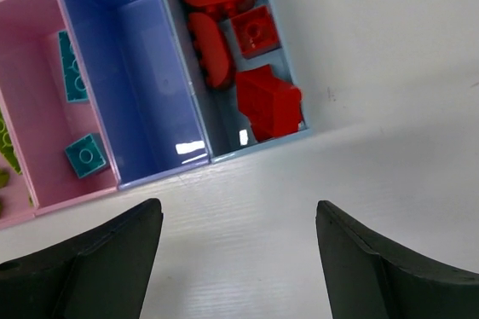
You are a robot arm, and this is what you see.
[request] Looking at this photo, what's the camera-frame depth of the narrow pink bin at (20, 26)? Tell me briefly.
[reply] Somewhere near 11.4 in.
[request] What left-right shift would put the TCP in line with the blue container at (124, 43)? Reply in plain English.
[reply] Roughly 4.5 in to the left for the blue container at (124, 43).
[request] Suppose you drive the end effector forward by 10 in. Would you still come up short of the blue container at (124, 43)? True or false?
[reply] false
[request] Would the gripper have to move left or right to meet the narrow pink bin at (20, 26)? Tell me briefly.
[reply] Confirmed: left.
